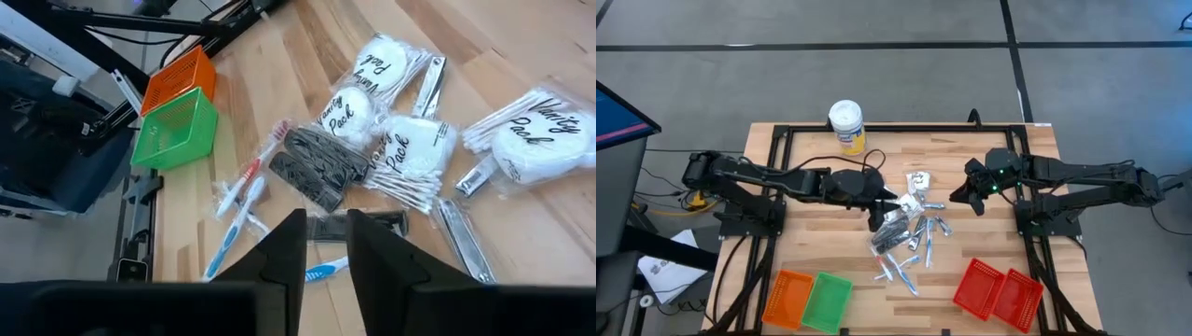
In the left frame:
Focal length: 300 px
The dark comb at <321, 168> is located 255 mm from the end effector's fingertips.
